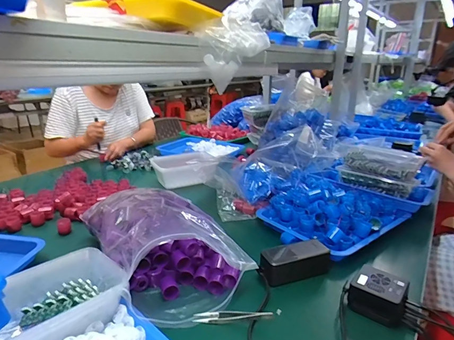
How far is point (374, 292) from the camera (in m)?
0.51
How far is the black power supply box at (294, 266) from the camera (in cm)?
63.0
